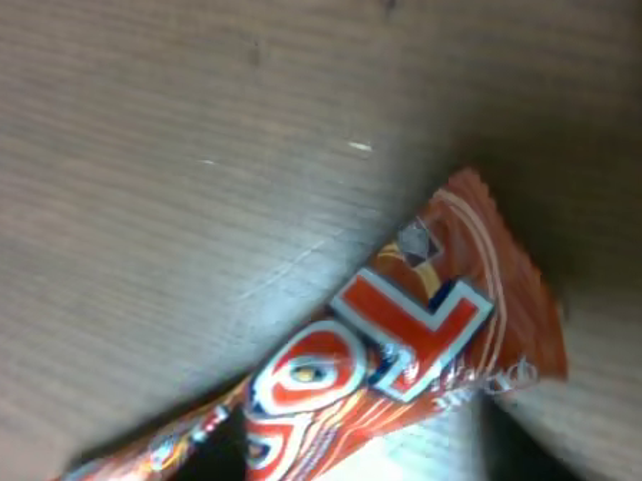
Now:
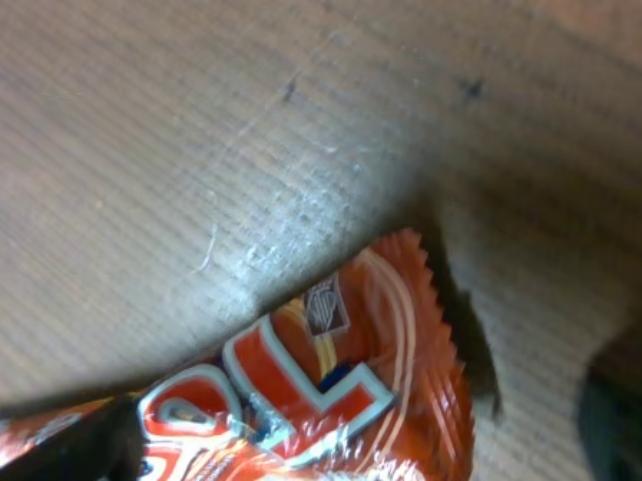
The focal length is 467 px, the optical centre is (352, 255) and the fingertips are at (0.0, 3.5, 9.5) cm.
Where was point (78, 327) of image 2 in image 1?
[130, 341]
